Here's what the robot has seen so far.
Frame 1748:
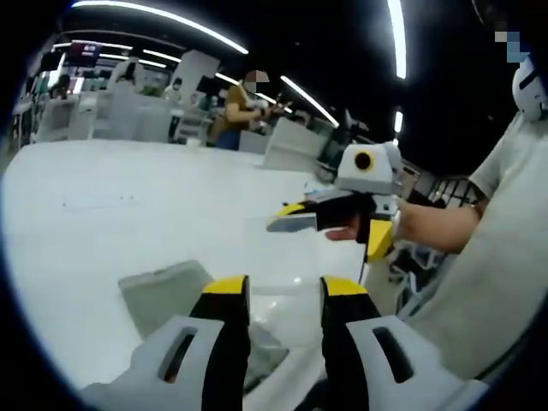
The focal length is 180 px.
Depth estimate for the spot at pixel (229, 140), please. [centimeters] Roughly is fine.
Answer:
145
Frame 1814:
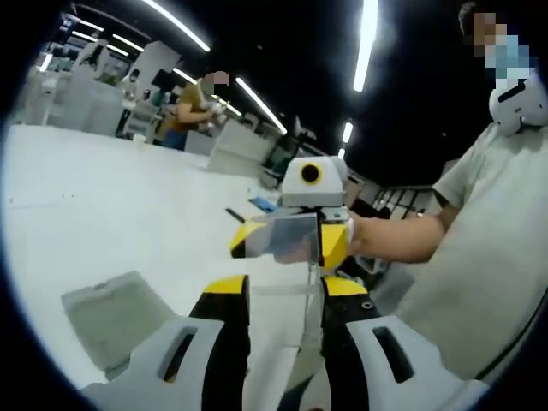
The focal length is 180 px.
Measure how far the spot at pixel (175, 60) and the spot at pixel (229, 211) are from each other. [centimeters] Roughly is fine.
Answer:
495
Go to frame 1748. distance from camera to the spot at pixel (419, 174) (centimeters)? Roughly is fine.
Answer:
466
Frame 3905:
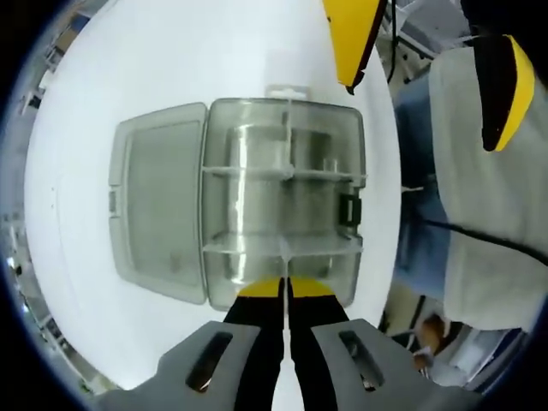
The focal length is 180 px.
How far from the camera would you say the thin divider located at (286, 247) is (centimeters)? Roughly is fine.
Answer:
14
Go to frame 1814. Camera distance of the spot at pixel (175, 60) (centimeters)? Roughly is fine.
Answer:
303
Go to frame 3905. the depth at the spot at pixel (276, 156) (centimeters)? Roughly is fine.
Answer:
16
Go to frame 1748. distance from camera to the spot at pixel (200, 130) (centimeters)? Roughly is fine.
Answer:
271
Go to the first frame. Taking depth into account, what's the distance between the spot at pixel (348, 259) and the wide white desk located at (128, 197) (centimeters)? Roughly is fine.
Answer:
74
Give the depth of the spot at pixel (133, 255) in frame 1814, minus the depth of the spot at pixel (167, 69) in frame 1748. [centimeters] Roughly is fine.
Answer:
-288
